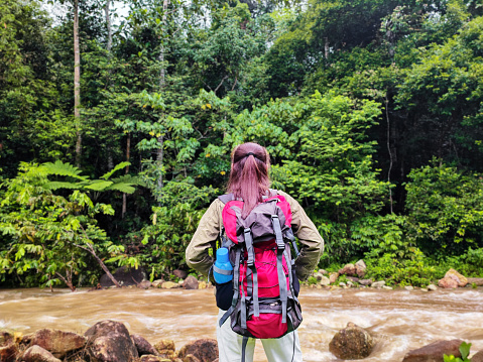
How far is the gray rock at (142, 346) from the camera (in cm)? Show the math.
Edge pixels: (130, 335), (157, 354)
Physical size ~ 34.2 cm
Size in the image = sqrt((157 - 130)**2 + (354 - 335)**2) = 33 px
Focal length ~ 340 px
Distance from the camera = focal length * physical size / size in the image = 340 * 34.2 / 33 = 352.4 cm
